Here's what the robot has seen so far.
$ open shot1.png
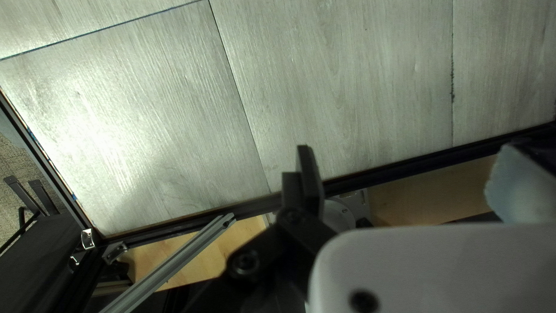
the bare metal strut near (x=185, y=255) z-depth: 18.0 in
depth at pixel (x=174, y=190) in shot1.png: 20.1 in
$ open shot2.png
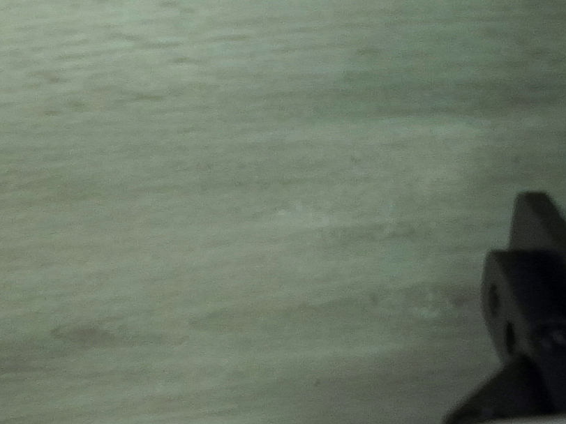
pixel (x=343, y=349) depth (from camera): 12.1 in
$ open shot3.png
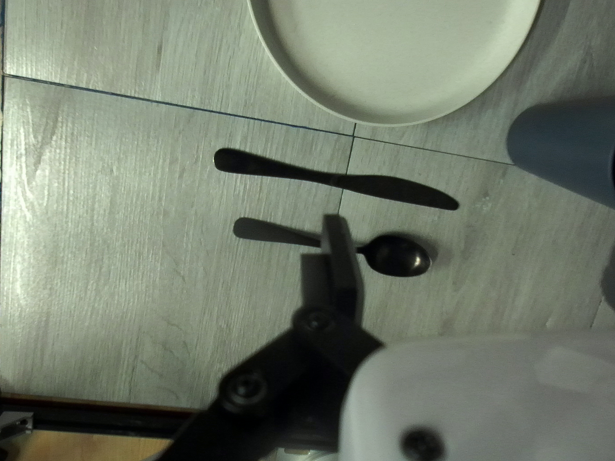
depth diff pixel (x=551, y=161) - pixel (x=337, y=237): 9.8 in
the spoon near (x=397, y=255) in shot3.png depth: 18.1 in
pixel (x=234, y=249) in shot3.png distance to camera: 17.3 in
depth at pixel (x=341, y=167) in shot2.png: 9.4 in
